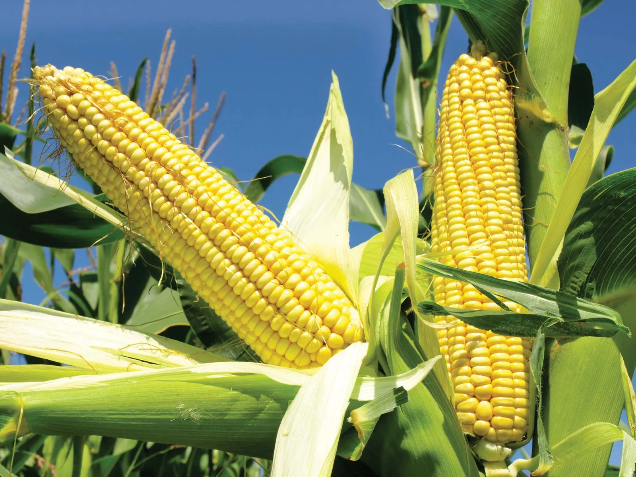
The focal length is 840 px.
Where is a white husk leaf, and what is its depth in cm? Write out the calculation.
Pixel: (327, 196)
Opposite edges: (332, 76), (349, 297)
Size in pixels = sqrt((349 - 332)^2 + (297 - 76)^2) = 222 px
True size ≈ 12.6 cm
Depth = focal length * true size / size in pixels = 840 * 12.6 / 222 = 47.7 cm
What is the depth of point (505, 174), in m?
0.441
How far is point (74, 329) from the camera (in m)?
0.445
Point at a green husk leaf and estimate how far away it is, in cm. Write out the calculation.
Pixel: (408, 235)
Opposite edges: (393, 179), (448, 393)
Size in pixels = sqrt((448 - 393)^2 + (393 - 179)^2) = 221 px
True size ≈ 9.6 cm
Depth = focal length * true size / size in pixels = 840 * 9.6 / 221 = 36.5 cm
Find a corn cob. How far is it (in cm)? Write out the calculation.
Pixel: (485, 247)
Opposite edges: (469, 56), (488, 441)
Size in pixels = sqrt((488 - 469)^2 + (441 - 56)^2) = 385 px
True size ≈ 19.6 cm
Depth = focal length * true size / size in pixels = 840 * 19.6 / 385 = 42.8 cm
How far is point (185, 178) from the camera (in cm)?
43.5
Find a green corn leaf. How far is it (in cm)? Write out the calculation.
Pixel: (534, 297)
Opposite edges: (417, 262), (627, 329)
Size in pixels = sqrt((627 - 417)^2 + (329 - 262)^2) = 220 px
True size ≈ 9.5 cm
Depth = focal length * true size / size in pixels = 840 * 9.5 / 220 = 36.3 cm
